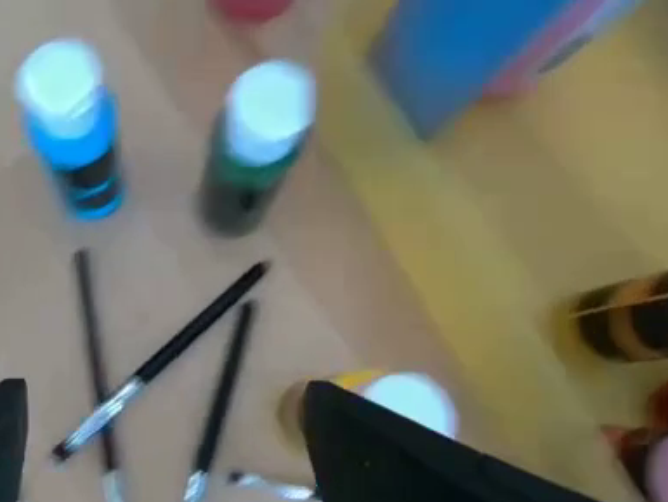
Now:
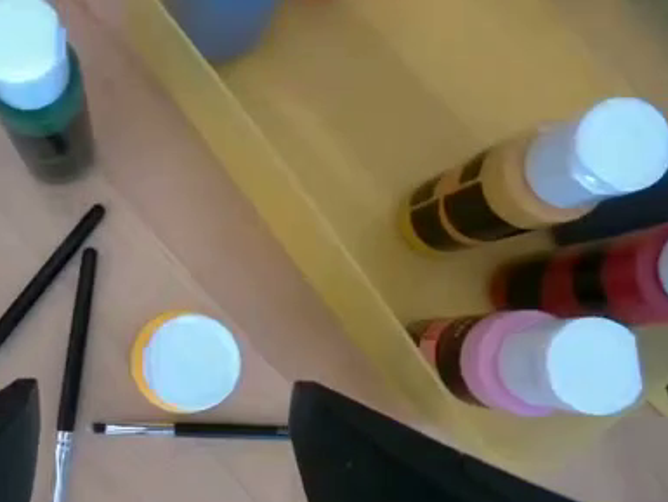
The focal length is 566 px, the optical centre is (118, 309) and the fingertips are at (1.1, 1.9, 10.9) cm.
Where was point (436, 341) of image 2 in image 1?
[616, 448]
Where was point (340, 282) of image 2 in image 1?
[495, 374]
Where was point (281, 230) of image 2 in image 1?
[444, 313]
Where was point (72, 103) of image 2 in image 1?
[286, 166]
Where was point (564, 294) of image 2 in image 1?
out of view
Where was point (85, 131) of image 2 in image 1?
[276, 193]
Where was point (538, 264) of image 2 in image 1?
out of view
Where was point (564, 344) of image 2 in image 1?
out of view
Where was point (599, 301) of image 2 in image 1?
out of view
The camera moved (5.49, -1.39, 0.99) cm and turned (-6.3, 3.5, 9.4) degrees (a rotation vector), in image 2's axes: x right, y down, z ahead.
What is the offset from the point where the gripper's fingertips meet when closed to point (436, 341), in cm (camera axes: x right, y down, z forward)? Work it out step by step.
Same point in image 1: (616, 448)
Lens distortion: small
Corrected for the turn = (616, 448) rotated by (6.3, -3.5, -9.4) degrees = (562, 304)
Disparity in x = 562 - 436 = 126 px
Pixels from centre = 562 - 118 = 444 px
Depth = (focal length × move right - pixels from centre × move ahead) / disparity = (566 × 5.49 - 444 × 0.99) / 126 = (3107.34 - 439.56) / 126 = 2667.78 / 126 = 21.2 cm
Right of the camera = (x - centre x) × depth / focal length = (436 - 118) × 21.2 / 566 = 11.9 cm
Down from the camera = (y - centre y) × depth / focal length = (341 - 309) × 21.2 / 566 = 1.2 cm
From the fingertips = (right, down, depth) - fingertips = (11.9, 1.2, 21.2) - (1.1, 1.9, 10.9) = (10.8, -0.7, 10.3) cm
Between the fingers? no
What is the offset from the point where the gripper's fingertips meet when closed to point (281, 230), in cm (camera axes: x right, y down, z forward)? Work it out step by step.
Same point in image 1: (444, 313)
Lens distortion: small
Corrected for the turn = (444, 313) rotated by (6.3, -3.5, -9.4) degrees = (394, 202)
Disparity in x = 394 - 281 = 113 px
Pixels from centre = 394 - 118 = 276 px
Depth = (focal length × move right - pixels from centre × move ahead) / disparity = (566 × 5.49 - 276 × 0.99) / 113 = (3107.34 - 273.24) / 113 = 2834.1 / 113 = 25.1 cm
Right of the camera = (x - centre x) × depth / focal length = (281 - 118) × 25.1 / 566 = 7.2 cm
Down from the camera = (y - centre y) × depth / focal length = (230 - 309) × 25.1 / 566 = -3.5 cm
From the fingertips = (right, down, depth) - fingertips = (7.2, -3.5, 25.1) - (1.1, 1.9, 10.9) = (6.1, -5.4, 14.2) cm
Between the fingers? no
